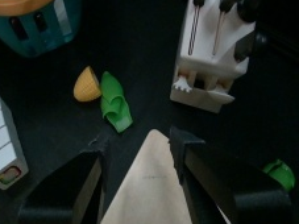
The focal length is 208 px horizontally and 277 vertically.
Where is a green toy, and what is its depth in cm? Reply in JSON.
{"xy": [110, 95], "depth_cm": 30.0}
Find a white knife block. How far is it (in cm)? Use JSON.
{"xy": [212, 48], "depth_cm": 21.9}
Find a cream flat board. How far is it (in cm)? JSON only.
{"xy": [154, 218], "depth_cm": 15.7}
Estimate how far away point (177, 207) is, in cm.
15.8
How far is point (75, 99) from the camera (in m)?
0.33
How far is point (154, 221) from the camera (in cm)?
15.6
